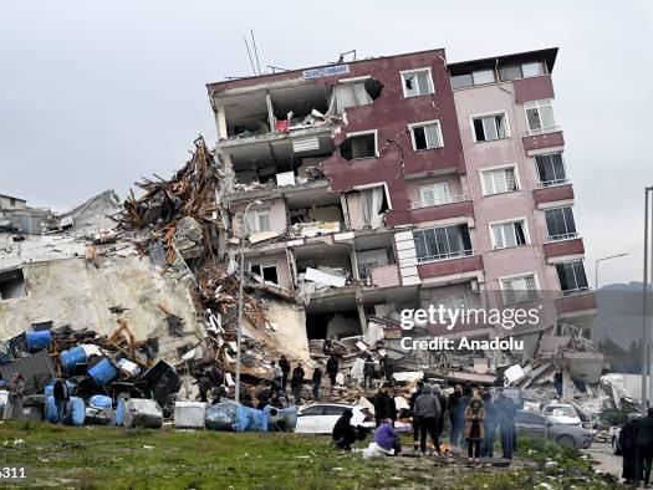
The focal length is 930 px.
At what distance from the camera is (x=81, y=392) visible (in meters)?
35.7

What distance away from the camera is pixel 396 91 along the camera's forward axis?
59485mm

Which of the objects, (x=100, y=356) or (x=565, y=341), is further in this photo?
(x=565, y=341)

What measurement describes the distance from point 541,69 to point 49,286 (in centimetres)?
3377

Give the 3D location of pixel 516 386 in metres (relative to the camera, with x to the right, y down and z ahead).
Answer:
(9.93, 7.36, 48.51)

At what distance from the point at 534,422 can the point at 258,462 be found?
1325 centimetres

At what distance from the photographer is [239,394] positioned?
119ft

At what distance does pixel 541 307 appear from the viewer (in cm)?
5410

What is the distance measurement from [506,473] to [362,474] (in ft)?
11.1

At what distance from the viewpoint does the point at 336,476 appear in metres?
18.3

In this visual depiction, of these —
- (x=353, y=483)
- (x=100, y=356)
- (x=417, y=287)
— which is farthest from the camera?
(x=417, y=287)

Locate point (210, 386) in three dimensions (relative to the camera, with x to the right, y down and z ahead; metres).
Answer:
(-5.01, 6.11, 40.14)

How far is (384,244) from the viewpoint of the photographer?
2271 inches

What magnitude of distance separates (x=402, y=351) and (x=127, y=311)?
15.4 m

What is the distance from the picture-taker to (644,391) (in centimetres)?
3468

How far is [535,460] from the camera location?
78.1ft

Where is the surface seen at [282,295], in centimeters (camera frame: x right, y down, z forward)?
(-246, 284, 5232)

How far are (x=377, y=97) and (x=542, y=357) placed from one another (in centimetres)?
2027

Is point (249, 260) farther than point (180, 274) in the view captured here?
Yes

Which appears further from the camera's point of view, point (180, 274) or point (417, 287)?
point (417, 287)

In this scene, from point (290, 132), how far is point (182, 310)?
60.6 ft

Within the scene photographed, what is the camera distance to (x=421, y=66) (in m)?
59.8

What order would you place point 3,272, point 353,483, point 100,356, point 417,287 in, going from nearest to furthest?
point 353,483 < point 100,356 < point 3,272 < point 417,287
